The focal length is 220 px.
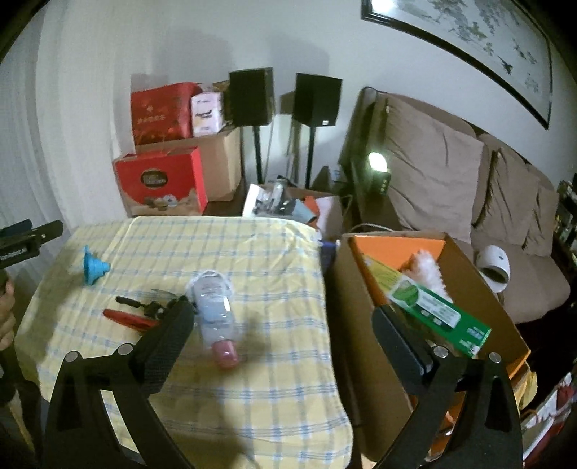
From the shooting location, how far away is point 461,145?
2.238ft

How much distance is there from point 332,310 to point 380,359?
0.516ft

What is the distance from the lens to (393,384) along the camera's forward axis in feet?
0.58

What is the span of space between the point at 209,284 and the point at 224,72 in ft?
3.42

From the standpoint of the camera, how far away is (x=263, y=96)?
655 mm

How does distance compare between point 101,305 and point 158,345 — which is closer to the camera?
point 158,345

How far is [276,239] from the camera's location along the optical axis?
0.41m

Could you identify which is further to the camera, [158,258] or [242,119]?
[242,119]

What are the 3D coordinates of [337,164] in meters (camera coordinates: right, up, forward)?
(0.280, 0.388, 1.074)

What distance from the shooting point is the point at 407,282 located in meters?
0.26

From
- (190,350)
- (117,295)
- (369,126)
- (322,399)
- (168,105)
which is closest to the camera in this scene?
(322,399)

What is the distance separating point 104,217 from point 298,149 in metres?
0.92

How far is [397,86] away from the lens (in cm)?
78.7

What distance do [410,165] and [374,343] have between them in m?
0.74

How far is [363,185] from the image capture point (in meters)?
0.66

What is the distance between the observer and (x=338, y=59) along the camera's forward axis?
75.6 cm

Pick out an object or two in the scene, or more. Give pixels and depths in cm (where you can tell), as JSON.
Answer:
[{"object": "open cardboard box", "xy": [505, 324]}, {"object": "green carton", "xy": [432, 310], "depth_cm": 21.7}, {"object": "pink cap", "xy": [226, 355], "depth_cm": 21.7}, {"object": "white duster", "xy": [428, 270], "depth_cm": 32.0}]

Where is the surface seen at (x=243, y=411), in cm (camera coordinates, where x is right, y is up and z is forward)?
(-4.2, -18.6, 18.5)
